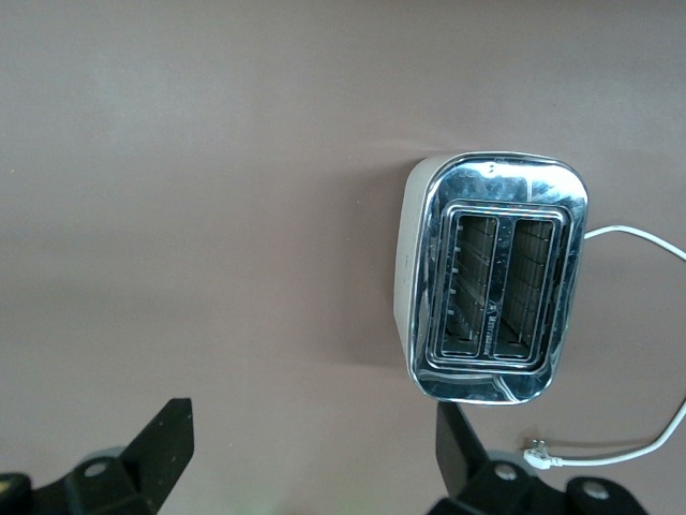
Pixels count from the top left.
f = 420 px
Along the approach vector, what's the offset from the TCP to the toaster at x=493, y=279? 23 cm.
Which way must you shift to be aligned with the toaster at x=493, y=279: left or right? Right.
